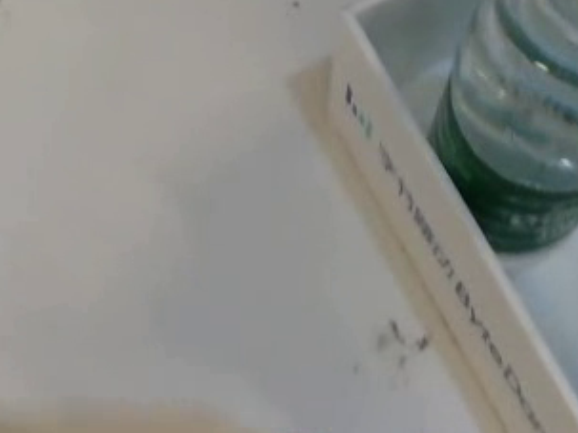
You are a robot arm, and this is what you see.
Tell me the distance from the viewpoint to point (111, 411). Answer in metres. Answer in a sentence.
Seen from the camera, point (111, 411) lies at a depth of 0.409 metres.
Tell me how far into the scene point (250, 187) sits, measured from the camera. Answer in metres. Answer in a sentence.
Point (250, 187) appears at a camera distance of 0.433 metres.
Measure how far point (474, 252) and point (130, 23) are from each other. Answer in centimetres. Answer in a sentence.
Point (474, 252) and point (130, 23) are 17.9 centimetres apart.
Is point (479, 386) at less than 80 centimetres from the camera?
Yes.
